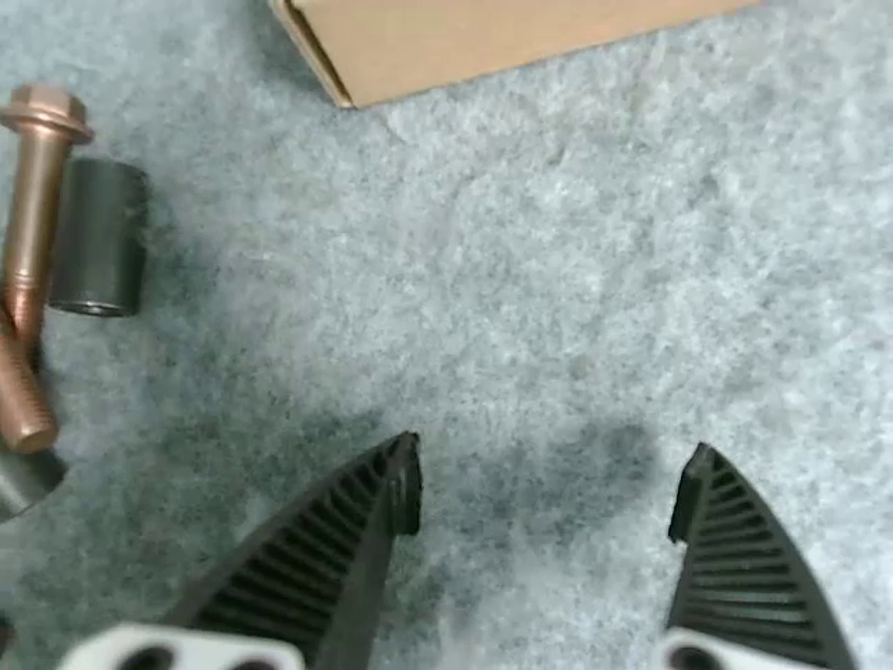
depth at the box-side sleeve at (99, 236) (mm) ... 142
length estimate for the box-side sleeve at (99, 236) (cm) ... 3.5
